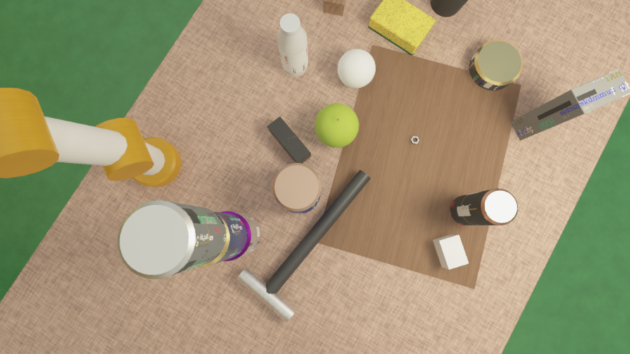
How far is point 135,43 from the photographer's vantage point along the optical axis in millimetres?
1520

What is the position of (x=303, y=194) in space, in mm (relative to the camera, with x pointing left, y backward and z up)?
(17, -567, -27)

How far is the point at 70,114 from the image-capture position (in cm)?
148.2

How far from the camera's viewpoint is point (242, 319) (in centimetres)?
65.0

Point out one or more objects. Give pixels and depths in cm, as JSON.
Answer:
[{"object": "bottle", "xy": [292, 46], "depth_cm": 59.4}, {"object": "sponge", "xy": [401, 24], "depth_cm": 67.9}, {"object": "box", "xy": [572, 104], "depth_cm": 53.4}, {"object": "can", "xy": [169, 238], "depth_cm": 31.7}]

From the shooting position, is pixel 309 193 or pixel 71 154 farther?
pixel 309 193

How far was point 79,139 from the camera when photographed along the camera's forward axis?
0.45 metres

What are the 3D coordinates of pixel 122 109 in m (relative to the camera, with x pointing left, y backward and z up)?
(0.753, -1.485, 0.266)

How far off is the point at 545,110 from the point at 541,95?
131 millimetres

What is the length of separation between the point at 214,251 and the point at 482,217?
38.0cm

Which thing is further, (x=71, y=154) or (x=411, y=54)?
(x=411, y=54)

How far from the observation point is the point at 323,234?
648mm

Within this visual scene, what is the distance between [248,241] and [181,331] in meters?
0.23

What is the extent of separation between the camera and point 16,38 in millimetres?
1523

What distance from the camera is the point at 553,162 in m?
0.68

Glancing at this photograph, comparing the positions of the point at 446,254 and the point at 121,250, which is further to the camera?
the point at 446,254

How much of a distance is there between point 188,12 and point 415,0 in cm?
112.2

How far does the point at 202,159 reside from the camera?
2.249ft
